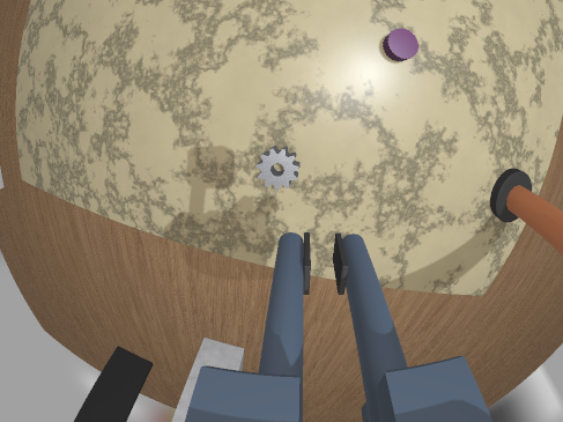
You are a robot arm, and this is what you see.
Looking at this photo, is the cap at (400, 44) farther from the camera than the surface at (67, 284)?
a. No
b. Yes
a

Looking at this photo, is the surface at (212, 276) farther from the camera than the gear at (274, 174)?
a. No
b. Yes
b

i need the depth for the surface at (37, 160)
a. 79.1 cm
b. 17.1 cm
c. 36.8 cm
c

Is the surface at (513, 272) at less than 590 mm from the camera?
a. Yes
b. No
b

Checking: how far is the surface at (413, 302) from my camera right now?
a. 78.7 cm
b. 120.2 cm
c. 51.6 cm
b

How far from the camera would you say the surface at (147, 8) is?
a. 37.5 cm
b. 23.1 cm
b

